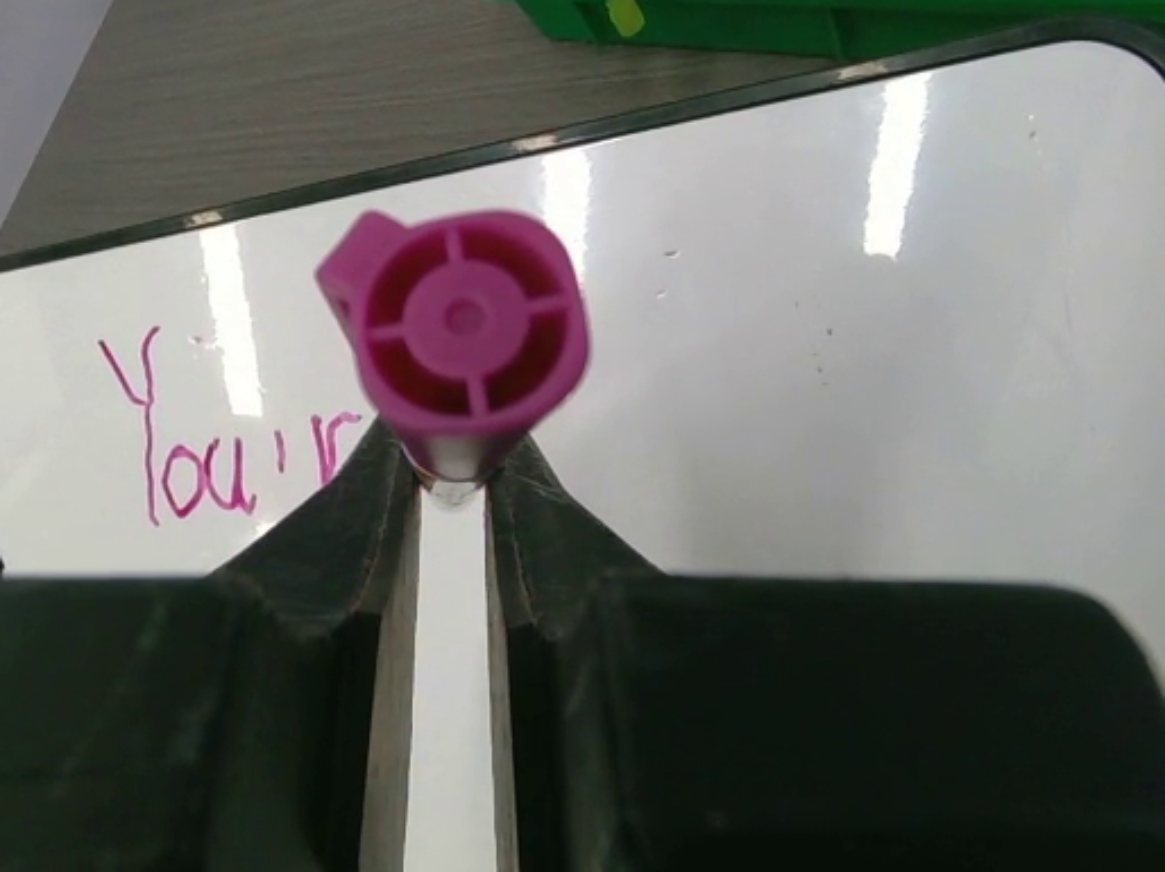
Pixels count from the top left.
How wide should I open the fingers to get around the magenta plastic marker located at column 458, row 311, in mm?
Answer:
16 millimetres
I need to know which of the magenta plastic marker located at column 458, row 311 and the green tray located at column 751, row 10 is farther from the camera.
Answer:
the green tray
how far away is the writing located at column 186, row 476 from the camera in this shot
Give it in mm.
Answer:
284 millimetres
